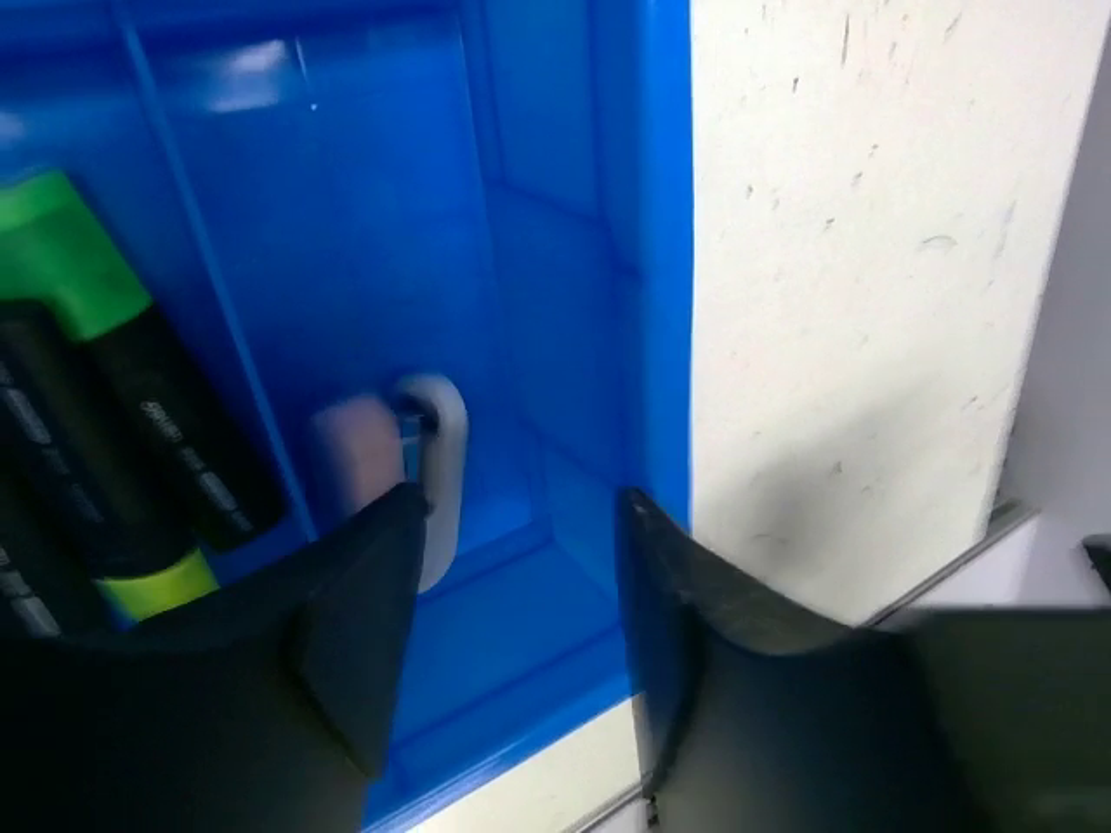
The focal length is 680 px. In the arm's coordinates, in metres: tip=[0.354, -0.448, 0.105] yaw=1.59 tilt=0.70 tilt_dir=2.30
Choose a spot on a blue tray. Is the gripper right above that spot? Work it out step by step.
Blue tray: at (646, 261)
Where the gripper would land: (413, 406)
Gap right in the image ≈ 0.032 m
Gap up in the image ≈ 0.047 m
Image right, in the arm's axes = (cos(yaw), sin(yaw)) = (cos(1.59), sin(1.59)) = (-0.019, 1.000)
Image up, in the arm's axes = (-sin(yaw), cos(yaw)) = (-1.000, -0.019)
Move = gap right × image right + gap up × image up = 0.032 × (-0.019, 1.000) + 0.047 × (-1.000, -0.019) = (-0.048, 0.031) m
Target = tip + move = (0.354, -0.448) + (-0.048, 0.031) = (0.306, -0.417) m
Length of the move = √((-0.048)² + 0.031²) = 0.057 m
Lined up (within 0.02 m)? 0.057 ≥ 0.02, so no
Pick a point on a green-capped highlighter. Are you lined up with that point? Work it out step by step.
Green-capped highlighter: at (169, 413)
Where the gripper would land: (413, 406)
Gap right in the image ≈ -0.061 m
Gap up in the image ≈ 0.011 m
Image right, in the arm's axes = (cos(yaw), sin(yaw)) = (cos(1.59), sin(1.59)) = (-0.019, 1.000)
Image up, in the arm's axes = (-sin(yaw), cos(yaw)) = (-1.000, -0.019)
Move = gap right × image right + gap up × image up = -0.061 × (-0.019, 1.000) + 0.011 × (-1.000, -0.019) = (-0.010, -0.061) m
Target = tip + move = (0.354, -0.448) + (-0.010, -0.061) = (0.344, -0.509) m
Length of the move = √((-0.010)² + (-0.061)²) = 0.062 m
Lined up (within 0.02 m)? 0.062 ≥ 0.02, so no
